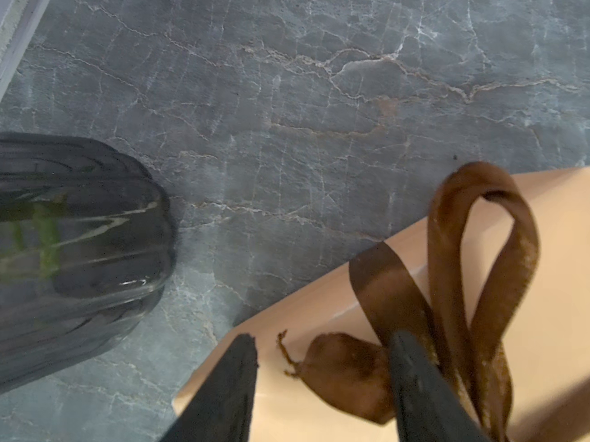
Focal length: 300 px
1. Reading the image from its top edge downward, does the dark vase at pixel 28,231 come after the brown bow at pixel 358,377?
no
2. If the dark vase at pixel 28,231 and the brown bow at pixel 358,377 traded places in a tray, with the dark vase at pixel 28,231 moving to where the brown bow at pixel 358,377 is, which way in the image would the dark vase at pixel 28,231 move, right or left?
right
3. Would choosing the dark vase at pixel 28,231 be an error if the request was for whichever of the dark vase at pixel 28,231 and the brown bow at pixel 358,377 is further left in the image?
no
